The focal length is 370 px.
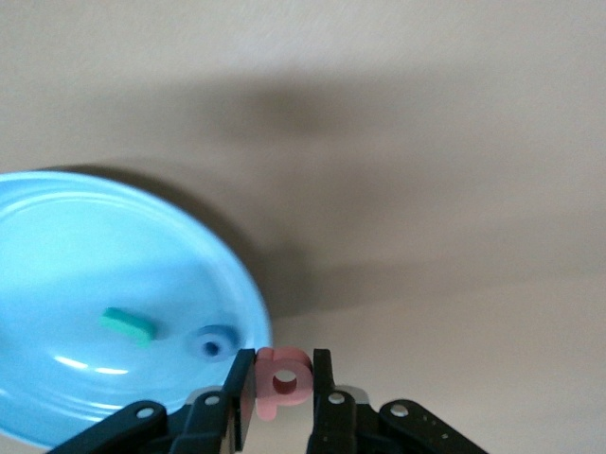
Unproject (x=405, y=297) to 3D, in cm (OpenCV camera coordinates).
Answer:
(6.3, 4.2, 23.1)

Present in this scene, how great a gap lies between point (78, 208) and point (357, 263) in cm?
15.5

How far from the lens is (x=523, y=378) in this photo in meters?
0.268

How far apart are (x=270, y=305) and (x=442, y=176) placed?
0.126 metres

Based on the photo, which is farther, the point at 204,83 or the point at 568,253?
the point at 568,253

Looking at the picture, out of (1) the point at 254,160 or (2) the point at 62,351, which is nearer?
(1) the point at 254,160

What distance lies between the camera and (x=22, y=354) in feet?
0.745

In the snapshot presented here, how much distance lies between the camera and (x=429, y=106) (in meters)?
0.183

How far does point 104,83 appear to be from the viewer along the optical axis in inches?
6.71

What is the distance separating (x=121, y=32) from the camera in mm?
162

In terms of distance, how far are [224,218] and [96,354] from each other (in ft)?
0.416

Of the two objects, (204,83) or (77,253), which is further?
(77,253)

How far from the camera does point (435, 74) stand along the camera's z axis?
0.177m

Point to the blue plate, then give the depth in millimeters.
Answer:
(57, 274), 207 millimeters

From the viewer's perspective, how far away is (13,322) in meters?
0.218

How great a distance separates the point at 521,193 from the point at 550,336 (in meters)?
0.115

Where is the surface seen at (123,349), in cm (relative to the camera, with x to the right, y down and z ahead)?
(-11.6, 7.5, 23.1)

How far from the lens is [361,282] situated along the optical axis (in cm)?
22.5
